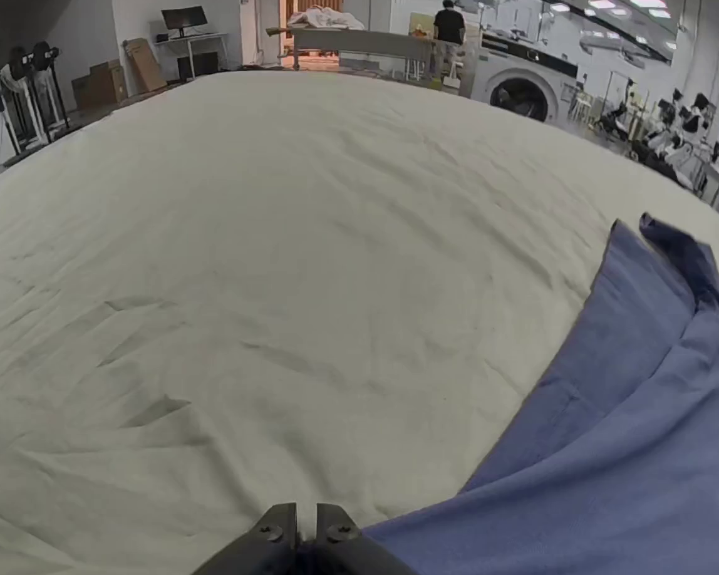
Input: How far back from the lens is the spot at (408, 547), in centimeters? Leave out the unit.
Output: 10.2
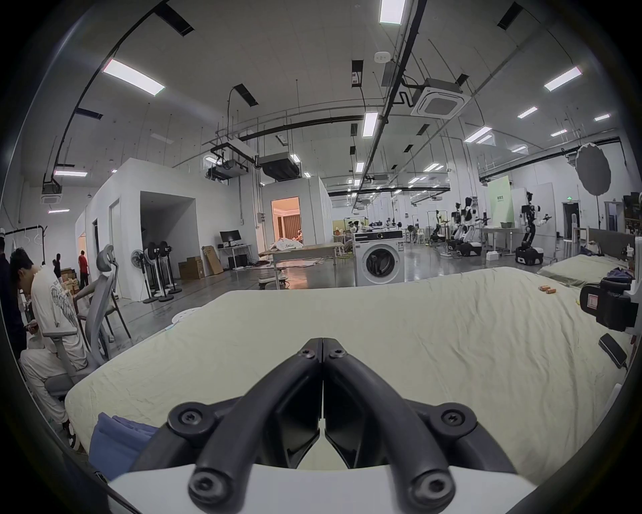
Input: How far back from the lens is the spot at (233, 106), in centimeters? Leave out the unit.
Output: 434.0
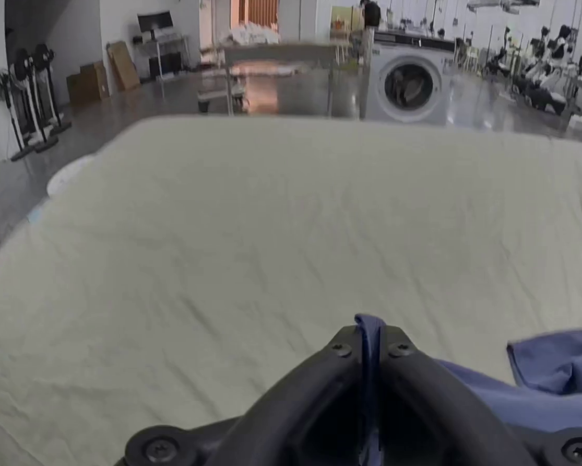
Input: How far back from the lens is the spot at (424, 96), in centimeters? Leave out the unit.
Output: 180.4
